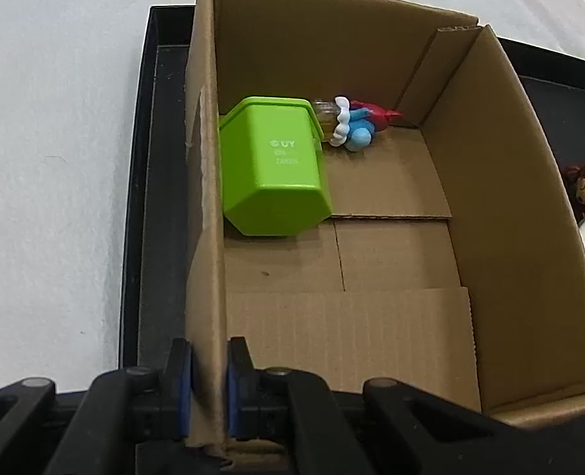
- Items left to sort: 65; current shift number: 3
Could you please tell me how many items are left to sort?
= 65 items
- Tell me the distance between pixel (x=284, y=330) and pixel (x=87, y=153). In inches, please. No need to be exact. Digits only.
= 6
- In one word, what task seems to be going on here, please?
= Packing
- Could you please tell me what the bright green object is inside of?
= An open cardboard box
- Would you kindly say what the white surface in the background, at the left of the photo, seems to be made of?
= White fabric
- Find the distance between the green container at (x=274, y=172) and the cardboard box at (x=206, y=204). In inches, please. No need to be exact. Digits only.
= 3
